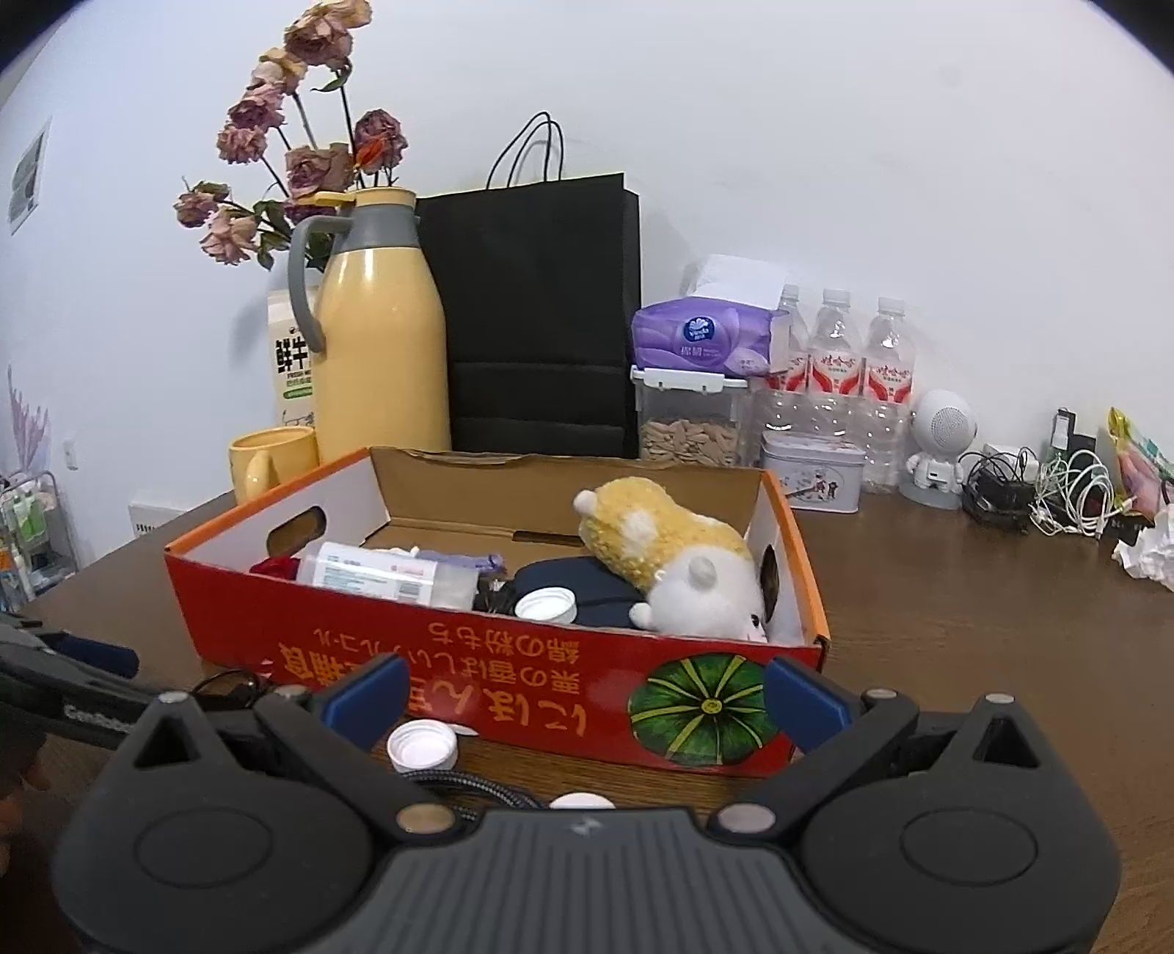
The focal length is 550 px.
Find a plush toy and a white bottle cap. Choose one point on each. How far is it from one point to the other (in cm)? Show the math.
Plush toy: pixel (690, 564), depth ≈ 23.3 cm
White bottle cap: pixel (422, 743), depth ≈ 20.8 cm
Offset in the image plane ≈ 13.5 cm
Depth offset = 23.3 − 20.8 = 2.5 cm
Distance = √(offset in the image plane² + depth offset²) = √(13.5² + 2.5²) = 13.7 cm
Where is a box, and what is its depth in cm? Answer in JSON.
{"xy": [569, 690], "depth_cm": 19.9}
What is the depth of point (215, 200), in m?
0.494
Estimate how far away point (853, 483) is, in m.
0.492
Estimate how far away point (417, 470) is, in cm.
43.1
